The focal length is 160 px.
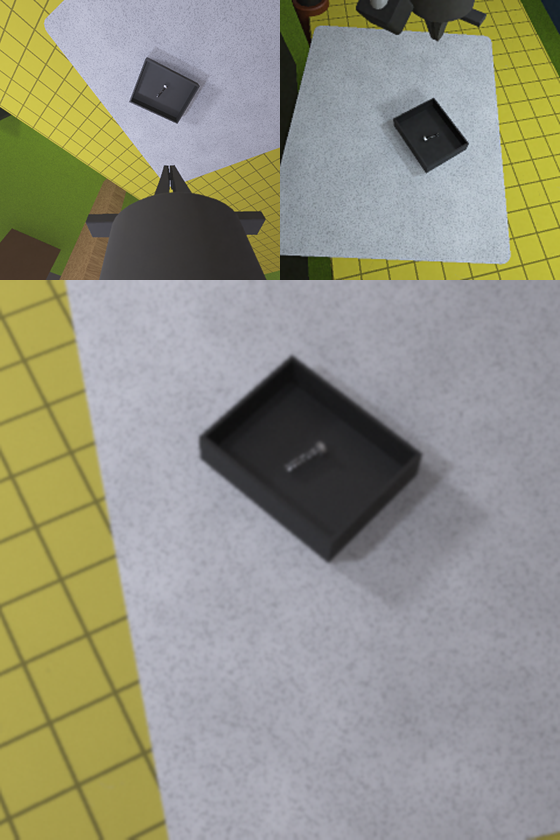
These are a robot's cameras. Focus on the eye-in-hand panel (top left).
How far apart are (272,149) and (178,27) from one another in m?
0.396

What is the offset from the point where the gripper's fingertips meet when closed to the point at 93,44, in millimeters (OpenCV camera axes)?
(-123, -227, 213)

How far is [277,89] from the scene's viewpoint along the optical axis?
33.8 centimetres

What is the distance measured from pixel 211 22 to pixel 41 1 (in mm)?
328

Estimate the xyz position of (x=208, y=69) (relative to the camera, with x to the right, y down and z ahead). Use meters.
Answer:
(0.149, -0.154, 0.340)

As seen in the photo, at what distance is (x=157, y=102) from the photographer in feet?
1.295

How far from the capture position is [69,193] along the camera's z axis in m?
2.153

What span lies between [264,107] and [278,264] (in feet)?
2.852

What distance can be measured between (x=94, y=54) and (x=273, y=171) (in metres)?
0.581

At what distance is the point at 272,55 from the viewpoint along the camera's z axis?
1.009ft

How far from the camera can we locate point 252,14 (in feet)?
0.923

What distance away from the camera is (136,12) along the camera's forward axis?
31.2 centimetres

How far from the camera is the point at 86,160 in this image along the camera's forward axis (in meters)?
0.534

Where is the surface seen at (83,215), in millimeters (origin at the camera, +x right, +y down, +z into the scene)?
(-776, 1057, 2377)

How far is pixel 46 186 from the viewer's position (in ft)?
7.026

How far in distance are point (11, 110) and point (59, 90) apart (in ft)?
0.525

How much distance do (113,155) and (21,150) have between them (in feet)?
5.863

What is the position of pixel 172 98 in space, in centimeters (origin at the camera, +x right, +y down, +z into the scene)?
(7.9, -10.0, 38.3)

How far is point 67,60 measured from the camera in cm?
38.2
